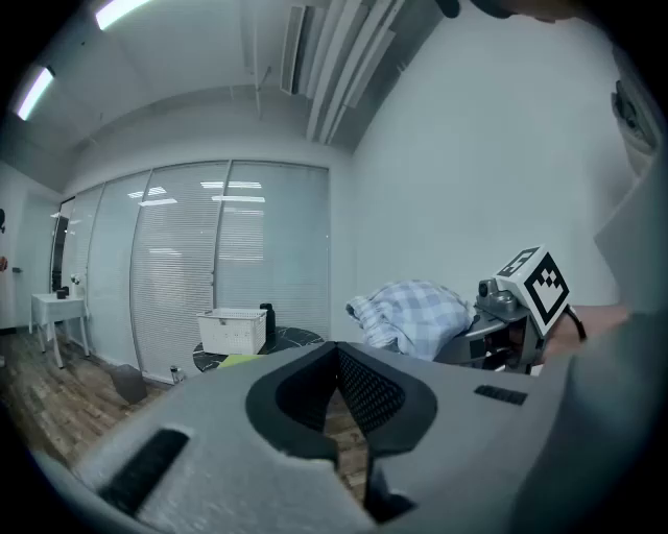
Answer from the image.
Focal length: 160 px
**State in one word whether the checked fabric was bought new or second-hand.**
Unknown

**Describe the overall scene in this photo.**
A wide-angle view shows an indoor room with a wood-look floor, pale walls and large glass panels with blinds. A gripper fills the foreground, with a round dark table holding a container beyond it and checked fabric to the right. Another device bearing a black-and-white marker cube is at the right, and a small table stands far off to the left.

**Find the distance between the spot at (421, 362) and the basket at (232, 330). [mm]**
Between the spot at (421, 362) and the basket at (232, 330), the distance is 883 millimeters.

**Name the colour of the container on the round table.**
White

